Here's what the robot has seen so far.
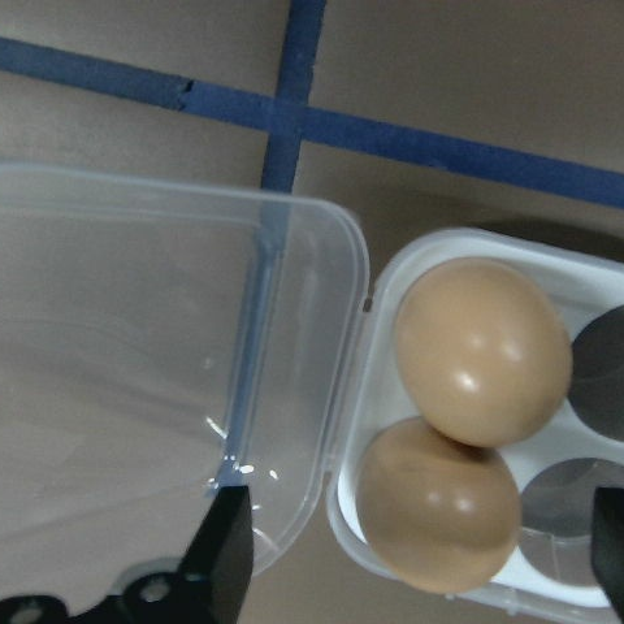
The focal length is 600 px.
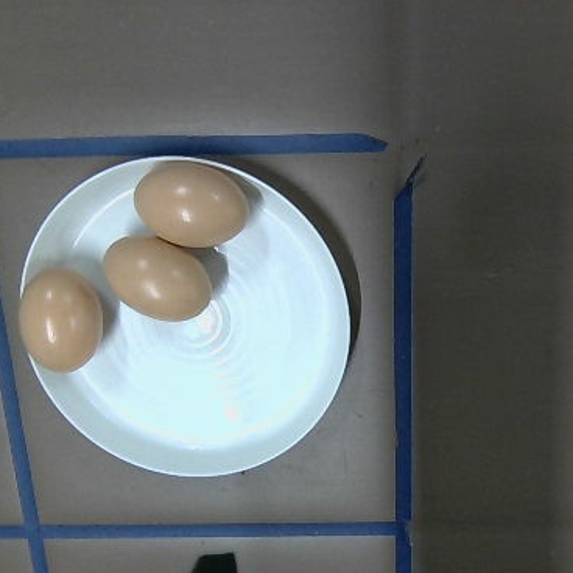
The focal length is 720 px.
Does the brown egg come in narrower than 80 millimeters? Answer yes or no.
yes
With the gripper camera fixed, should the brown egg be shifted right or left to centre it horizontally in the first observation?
left
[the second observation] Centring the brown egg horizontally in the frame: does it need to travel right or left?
right
